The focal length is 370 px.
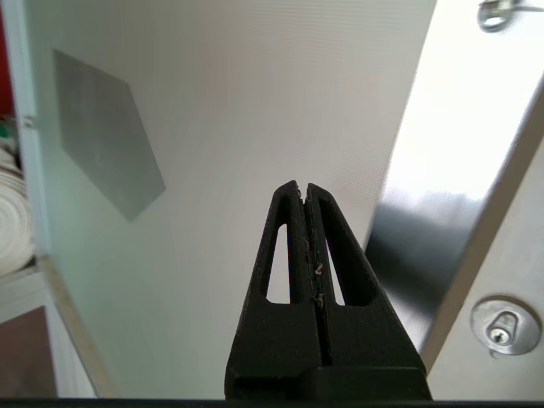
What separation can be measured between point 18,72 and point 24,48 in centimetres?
3.4

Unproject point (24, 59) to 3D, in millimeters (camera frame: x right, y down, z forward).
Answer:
(-331, -193, 486)

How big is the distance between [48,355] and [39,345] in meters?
0.03

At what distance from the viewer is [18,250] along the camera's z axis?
0.62 metres

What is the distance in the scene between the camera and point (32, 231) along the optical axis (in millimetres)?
620

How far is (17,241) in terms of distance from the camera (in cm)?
61.3

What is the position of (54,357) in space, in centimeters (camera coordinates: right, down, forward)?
(-41.8, 29.3, 69.6)

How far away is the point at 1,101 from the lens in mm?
612

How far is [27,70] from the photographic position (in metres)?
0.49

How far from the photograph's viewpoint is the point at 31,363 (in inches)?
26.20

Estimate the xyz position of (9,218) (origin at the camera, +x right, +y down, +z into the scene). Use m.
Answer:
(-0.430, 0.024, 0.596)

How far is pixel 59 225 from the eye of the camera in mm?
558

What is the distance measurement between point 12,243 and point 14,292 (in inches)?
3.17

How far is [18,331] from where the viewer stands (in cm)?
62.6

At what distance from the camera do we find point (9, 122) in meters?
0.60
